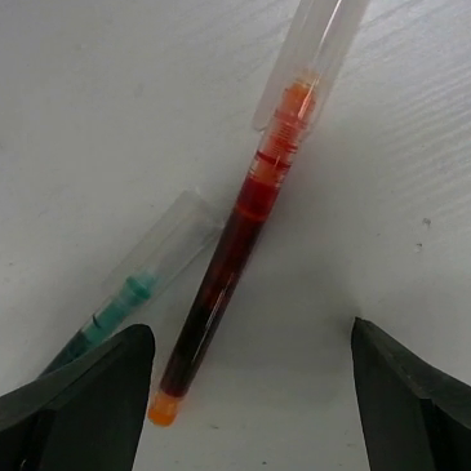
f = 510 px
**Question:** Is the green pen at (132, 297) within a radius of 5 cm around the gripper fingertips? (Y/N)
**Answer:** Y

**Question:** By how much, and which way, is the orange-red pen at (241, 232) off to the side of the gripper?
**Answer:** Left by 0.2 cm

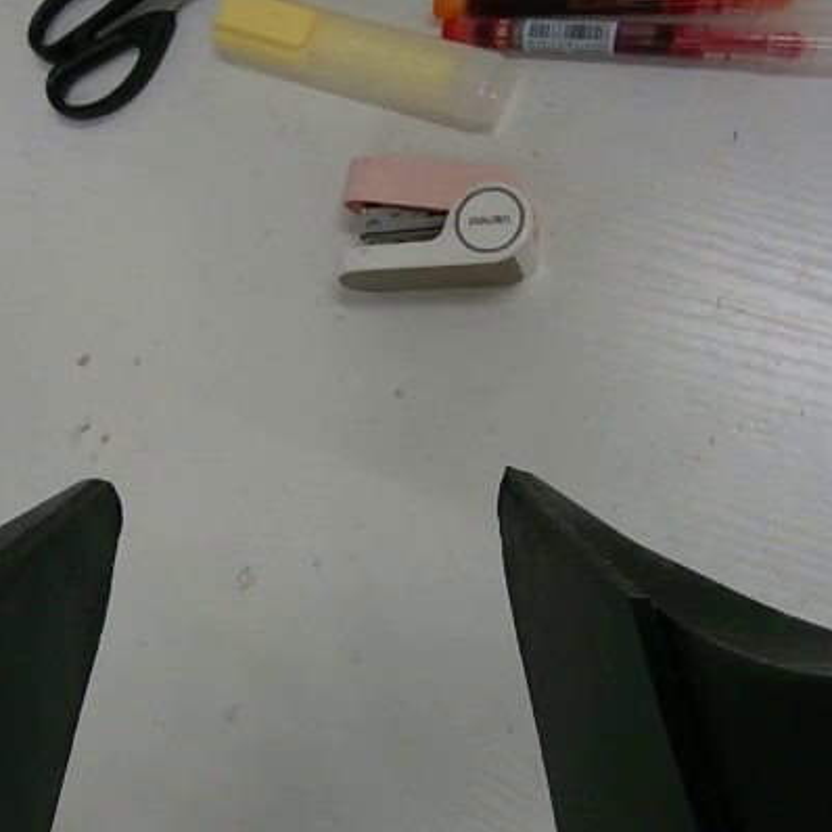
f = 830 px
**Question:** Is the pink-and-white stapler at (437, 237) within a radius of 6 cm around the gripper fingertips? (Y/N)
**Answer:** N

**Question:** By how much, and which way, is the yellow highlighter at (354, 59) off to the side of the gripper?
**Answer:** Right by 1.2 cm

